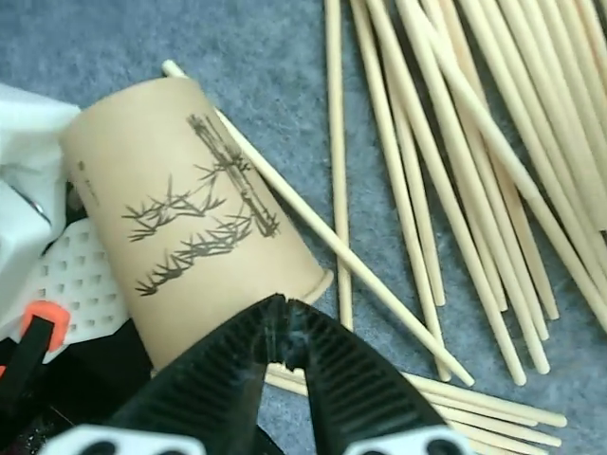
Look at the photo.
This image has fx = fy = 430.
Operator: Check whether the chopsticks at pixel (x=435, y=173) lies at a greater depth than the paper cup at pixel (x=181, y=218).
Robot: yes
Operator: Between pixel (x=440, y=430) and pixel (x=356, y=258), how much farther out is the latter?
Robot: roughly 10.7 cm
Operator: Tell me if pixel (x=554, y=192) is nearer to the camera than 30 cm.
Robot: yes
